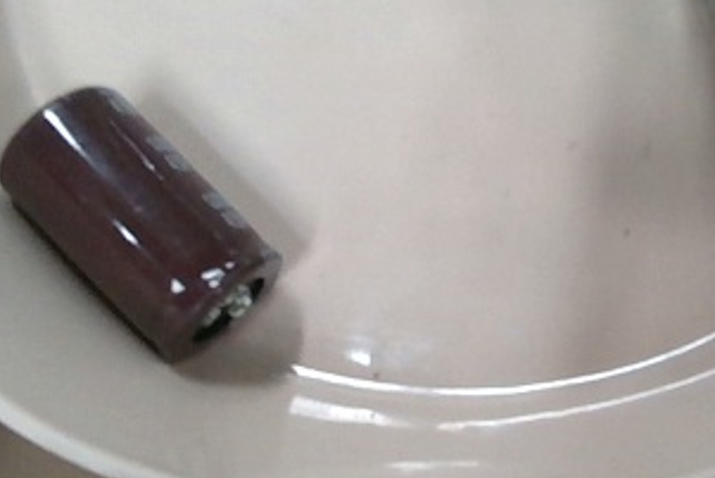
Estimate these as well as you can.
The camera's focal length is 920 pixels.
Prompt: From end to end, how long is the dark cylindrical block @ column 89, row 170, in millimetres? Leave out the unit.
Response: 60

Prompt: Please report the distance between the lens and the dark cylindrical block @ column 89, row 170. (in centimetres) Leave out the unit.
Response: 19.1

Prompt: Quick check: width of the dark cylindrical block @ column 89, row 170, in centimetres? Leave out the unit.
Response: 3.2

